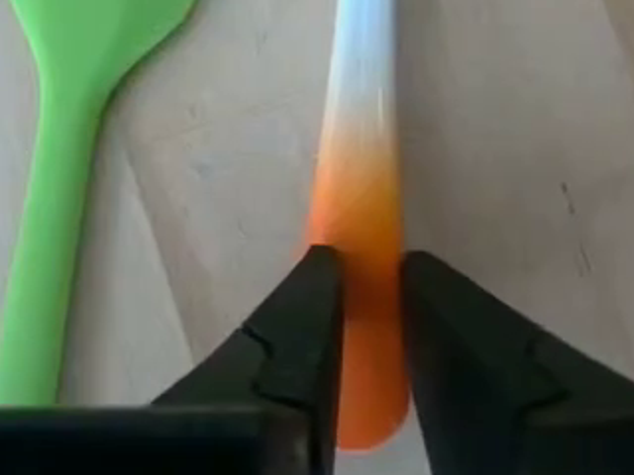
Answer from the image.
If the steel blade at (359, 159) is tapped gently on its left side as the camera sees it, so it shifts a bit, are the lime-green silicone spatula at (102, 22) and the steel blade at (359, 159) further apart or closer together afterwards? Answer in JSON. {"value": "further apart"}
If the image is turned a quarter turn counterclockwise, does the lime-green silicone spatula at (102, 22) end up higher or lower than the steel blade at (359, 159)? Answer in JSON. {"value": "lower"}
